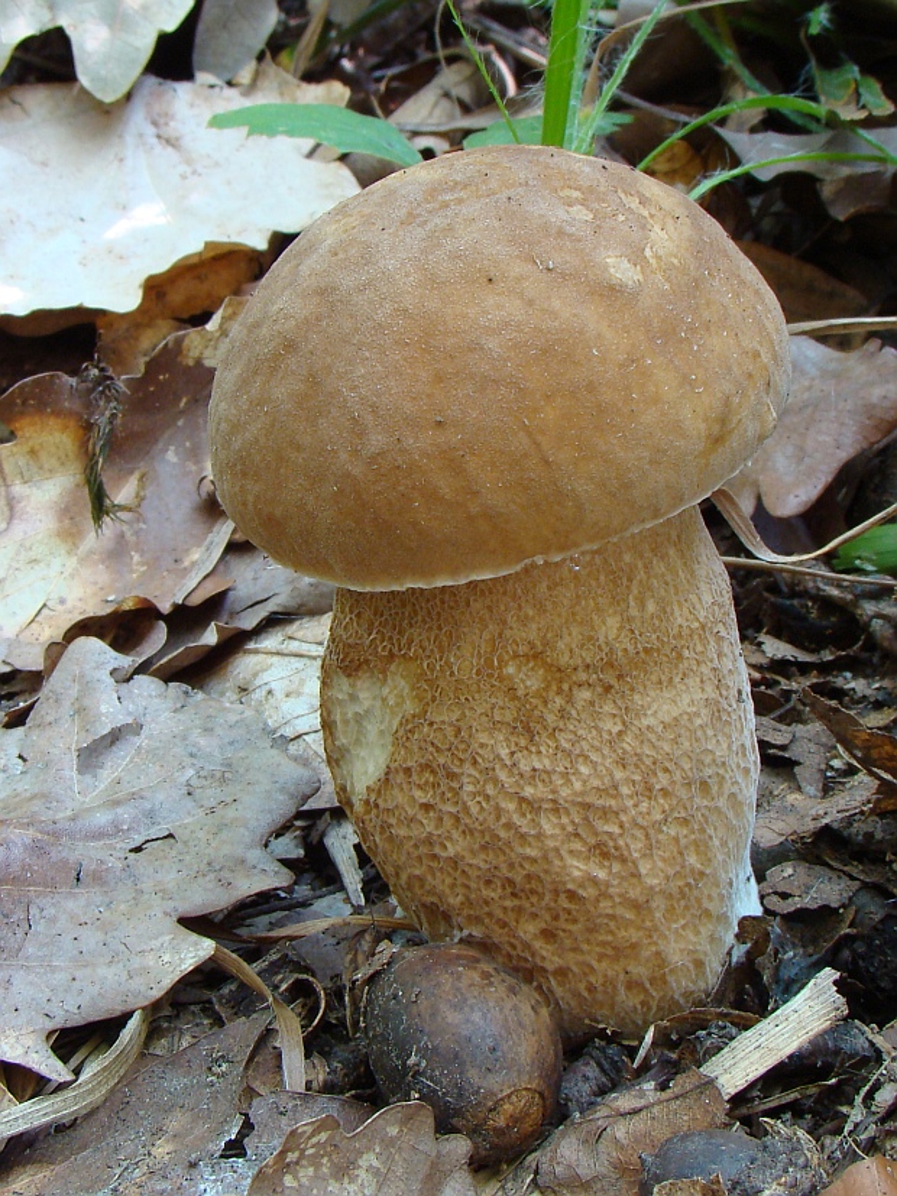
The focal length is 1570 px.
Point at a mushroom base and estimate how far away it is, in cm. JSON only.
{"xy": [560, 768], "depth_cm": 18.1}
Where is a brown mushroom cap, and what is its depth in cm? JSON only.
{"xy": [494, 372], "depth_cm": 15.9}
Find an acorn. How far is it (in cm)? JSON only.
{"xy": [465, 1047], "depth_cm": 17.6}
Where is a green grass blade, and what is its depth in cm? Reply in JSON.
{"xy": [323, 129], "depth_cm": 25.3}
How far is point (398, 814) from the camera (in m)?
0.188
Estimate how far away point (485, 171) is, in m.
0.174
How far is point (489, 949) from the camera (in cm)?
18.9
